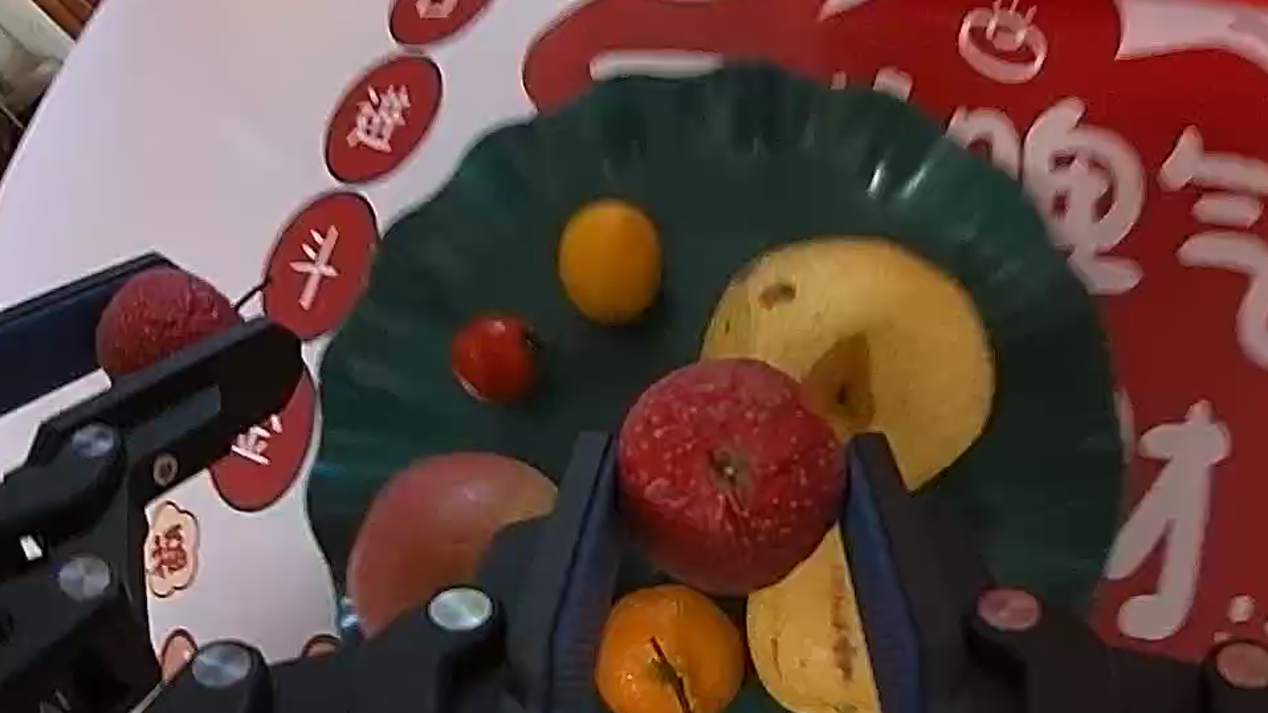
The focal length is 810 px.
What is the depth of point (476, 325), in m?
0.235
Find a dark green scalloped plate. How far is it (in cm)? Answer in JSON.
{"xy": [745, 161], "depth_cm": 25.8}
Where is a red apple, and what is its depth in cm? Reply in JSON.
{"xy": [730, 477], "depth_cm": 10.2}
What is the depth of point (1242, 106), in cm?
26.0
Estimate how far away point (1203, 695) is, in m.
0.063
